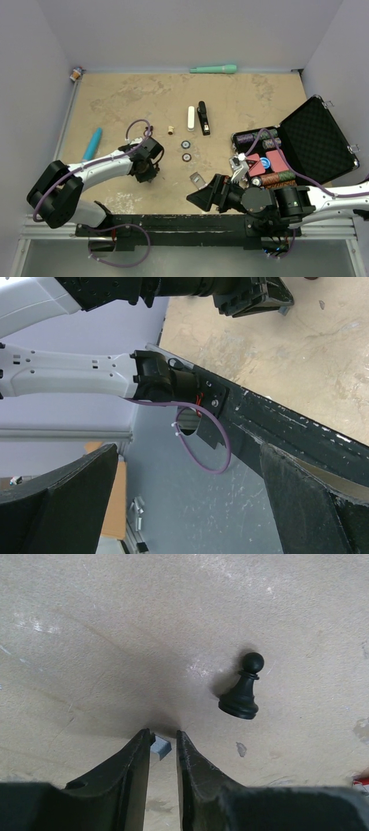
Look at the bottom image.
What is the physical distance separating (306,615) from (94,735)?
5.20 inches

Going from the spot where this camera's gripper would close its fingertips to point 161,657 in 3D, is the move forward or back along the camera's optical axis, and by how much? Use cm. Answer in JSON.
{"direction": "back", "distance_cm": 2.2}

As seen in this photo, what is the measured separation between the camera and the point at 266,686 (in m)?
0.143

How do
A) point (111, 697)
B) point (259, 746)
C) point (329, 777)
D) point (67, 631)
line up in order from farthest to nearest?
point (329, 777) > point (259, 746) > point (111, 697) > point (67, 631)

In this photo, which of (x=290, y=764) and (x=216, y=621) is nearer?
(x=216, y=621)

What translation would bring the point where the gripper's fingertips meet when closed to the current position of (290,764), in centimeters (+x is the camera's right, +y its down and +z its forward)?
(8.9, 2.6, 3.2)

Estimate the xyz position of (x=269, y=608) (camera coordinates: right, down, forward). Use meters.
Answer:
(0.041, -0.041, 0.121)

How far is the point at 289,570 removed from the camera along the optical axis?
0.372 ft

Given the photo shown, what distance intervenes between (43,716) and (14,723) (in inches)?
0.70

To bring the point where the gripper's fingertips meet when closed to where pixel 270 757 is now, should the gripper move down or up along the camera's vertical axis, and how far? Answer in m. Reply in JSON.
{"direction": "down", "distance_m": 0.020}

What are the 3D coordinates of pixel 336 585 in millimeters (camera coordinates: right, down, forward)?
(72, -51, 119)

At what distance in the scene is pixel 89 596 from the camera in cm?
10.7

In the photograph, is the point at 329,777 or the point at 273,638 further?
the point at 329,777

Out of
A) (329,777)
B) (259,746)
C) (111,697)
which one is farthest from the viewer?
(329,777)

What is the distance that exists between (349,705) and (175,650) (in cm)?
11.7

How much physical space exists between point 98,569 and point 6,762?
127mm

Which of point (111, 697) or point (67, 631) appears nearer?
point (67, 631)

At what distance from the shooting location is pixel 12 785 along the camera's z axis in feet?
0.106

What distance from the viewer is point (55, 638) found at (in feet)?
0.375

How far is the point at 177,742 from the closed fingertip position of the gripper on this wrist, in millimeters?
26

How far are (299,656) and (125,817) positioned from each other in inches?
4.62

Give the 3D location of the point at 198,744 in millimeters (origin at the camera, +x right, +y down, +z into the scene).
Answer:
(9, 33, 158)

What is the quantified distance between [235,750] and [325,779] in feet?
0.280

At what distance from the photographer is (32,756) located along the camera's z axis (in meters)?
0.147

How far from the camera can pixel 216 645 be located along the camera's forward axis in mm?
127

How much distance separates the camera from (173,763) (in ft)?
0.539

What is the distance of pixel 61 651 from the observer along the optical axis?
0.117 m
